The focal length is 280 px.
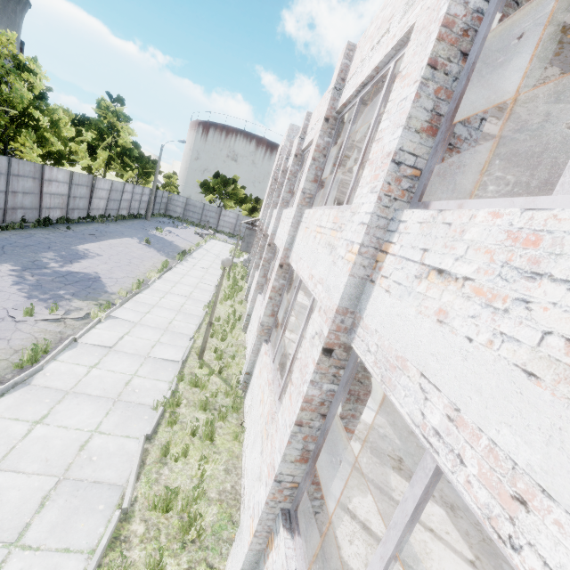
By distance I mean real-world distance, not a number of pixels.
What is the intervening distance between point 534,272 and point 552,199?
0.43 metres

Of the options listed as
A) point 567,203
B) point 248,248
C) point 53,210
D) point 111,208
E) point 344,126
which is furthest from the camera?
point 111,208

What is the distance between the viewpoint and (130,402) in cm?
665

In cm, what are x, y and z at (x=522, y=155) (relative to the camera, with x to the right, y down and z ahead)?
(522, -285, 627)

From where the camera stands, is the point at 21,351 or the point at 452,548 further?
the point at 21,351

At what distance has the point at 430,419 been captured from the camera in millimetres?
1564

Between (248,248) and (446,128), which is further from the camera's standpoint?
(248,248)

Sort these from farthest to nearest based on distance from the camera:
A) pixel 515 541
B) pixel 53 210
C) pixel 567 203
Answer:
pixel 53 210
pixel 567 203
pixel 515 541

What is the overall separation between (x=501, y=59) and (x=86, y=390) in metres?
8.77

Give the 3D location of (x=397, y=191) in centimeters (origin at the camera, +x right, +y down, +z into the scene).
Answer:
(100, -83, 253)

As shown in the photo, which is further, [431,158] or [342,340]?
[342,340]

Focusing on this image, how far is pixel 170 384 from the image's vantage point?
7664 millimetres

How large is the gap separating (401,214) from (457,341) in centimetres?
129

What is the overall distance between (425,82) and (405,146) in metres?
0.50

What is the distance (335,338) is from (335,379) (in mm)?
463

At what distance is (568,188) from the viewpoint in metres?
1.31

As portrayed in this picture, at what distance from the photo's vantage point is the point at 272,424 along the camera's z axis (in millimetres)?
4590

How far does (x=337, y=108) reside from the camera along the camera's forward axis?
622cm

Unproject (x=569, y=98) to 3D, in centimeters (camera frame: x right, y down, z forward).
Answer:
(415, -272, 415)

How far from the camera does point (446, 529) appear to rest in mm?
4539

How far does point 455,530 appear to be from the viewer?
4574mm

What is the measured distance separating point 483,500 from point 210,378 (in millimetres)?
8069

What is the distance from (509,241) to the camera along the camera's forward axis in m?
1.39
